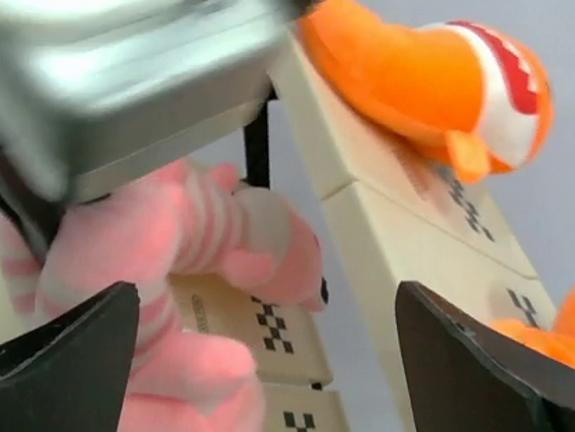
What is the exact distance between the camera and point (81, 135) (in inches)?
2.72

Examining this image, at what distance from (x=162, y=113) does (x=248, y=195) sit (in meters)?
0.39

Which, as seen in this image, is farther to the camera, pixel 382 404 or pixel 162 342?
pixel 382 404

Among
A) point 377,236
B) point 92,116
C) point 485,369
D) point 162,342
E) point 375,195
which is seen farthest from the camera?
point 375,195

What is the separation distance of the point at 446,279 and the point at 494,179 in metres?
0.45

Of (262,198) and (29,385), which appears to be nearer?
(29,385)

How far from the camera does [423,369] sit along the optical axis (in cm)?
12.4

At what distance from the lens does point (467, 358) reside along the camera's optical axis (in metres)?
0.10

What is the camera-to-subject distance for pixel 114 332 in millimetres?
126

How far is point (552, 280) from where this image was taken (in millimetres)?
671

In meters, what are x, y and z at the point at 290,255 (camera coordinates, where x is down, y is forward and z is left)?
(0.031, 0.430, -0.002)

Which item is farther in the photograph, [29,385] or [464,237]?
[464,237]

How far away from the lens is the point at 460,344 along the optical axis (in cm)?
10.0

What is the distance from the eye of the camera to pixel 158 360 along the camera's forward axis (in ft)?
0.66

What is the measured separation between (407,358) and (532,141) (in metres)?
0.27

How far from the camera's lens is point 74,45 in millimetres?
67

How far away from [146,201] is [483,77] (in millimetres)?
223

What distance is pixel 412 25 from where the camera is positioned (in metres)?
0.66

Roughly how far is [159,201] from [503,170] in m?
0.26

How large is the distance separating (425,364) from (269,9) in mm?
84

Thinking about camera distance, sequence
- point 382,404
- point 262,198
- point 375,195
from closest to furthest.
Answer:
point 375,195, point 262,198, point 382,404

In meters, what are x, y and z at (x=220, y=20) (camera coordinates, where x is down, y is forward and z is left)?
(-0.027, 0.075, 0.009)

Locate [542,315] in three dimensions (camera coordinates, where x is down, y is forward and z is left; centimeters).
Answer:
(6.7, 36.9, -17.2)
